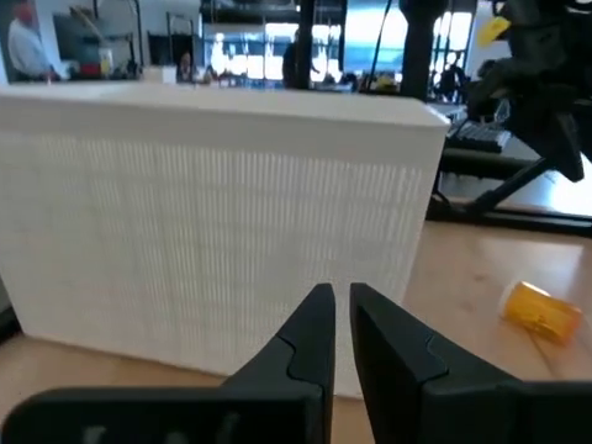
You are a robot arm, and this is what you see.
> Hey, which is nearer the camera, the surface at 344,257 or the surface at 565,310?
the surface at 344,257
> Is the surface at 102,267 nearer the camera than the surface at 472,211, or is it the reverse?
the surface at 102,267
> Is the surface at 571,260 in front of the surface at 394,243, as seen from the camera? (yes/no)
no
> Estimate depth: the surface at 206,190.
26 centimetres
